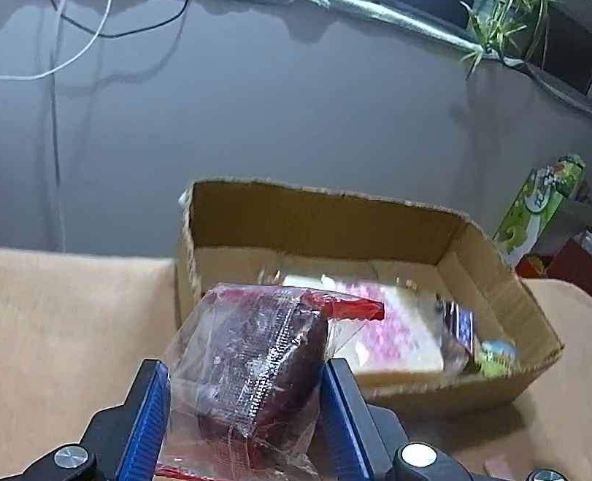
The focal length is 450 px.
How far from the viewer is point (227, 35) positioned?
600 mm

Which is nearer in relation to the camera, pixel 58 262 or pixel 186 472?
pixel 186 472

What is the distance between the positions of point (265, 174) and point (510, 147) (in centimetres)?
53.4

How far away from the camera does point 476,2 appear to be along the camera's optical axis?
74.6 centimetres

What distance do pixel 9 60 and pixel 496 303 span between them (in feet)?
2.221

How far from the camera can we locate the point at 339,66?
2.217ft

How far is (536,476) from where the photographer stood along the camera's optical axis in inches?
2.71

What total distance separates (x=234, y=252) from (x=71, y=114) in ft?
1.444

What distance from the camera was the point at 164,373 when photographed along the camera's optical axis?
0.109 m

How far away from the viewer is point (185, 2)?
0.551m

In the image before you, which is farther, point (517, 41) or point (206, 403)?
point (517, 41)

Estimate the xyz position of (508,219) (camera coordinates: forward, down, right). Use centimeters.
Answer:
(99.4, -5.3, 51.2)

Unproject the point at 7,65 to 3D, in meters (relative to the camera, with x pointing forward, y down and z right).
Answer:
(0.518, -0.262, -0.409)

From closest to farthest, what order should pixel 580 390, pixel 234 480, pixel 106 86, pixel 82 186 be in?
pixel 234 480 < pixel 580 390 < pixel 106 86 < pixel 82 186

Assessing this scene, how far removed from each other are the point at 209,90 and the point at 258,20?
130mm

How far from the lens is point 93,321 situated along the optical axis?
253mm

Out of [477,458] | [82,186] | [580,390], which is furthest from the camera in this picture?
[82,186]

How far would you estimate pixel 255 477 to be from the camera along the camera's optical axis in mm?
102

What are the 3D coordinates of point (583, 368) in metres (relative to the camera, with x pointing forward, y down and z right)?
(0.380, 0.126, 0.300)

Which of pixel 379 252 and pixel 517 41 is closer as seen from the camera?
pixel 379 252

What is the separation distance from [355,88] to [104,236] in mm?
500

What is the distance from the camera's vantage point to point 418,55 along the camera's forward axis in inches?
27.33

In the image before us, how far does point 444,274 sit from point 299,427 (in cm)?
33.2
